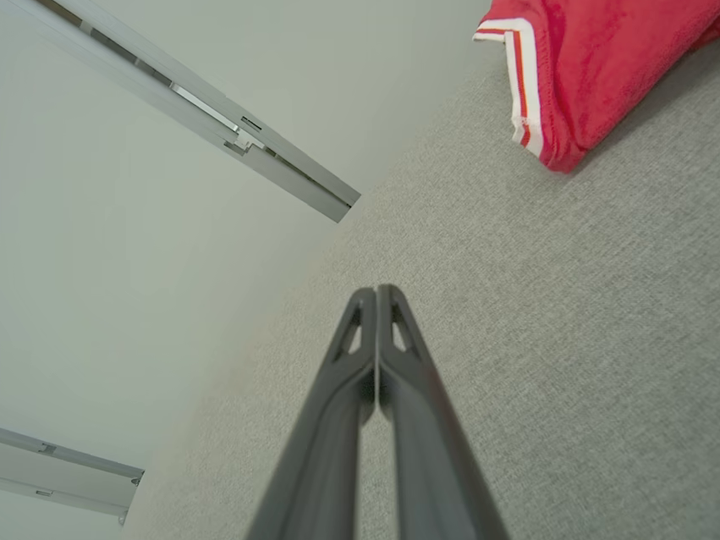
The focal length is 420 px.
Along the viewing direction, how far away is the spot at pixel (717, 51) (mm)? Depth: 186 mm.
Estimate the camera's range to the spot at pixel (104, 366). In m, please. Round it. It's roughly 0.98 m from the lens.
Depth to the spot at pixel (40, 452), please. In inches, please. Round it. I'd estimate 44 in.
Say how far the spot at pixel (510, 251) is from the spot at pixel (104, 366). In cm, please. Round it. The distance is about 104 cm.
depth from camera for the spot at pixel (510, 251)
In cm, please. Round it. Somewhere near 23 cm.
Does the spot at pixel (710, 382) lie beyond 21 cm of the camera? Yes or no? no
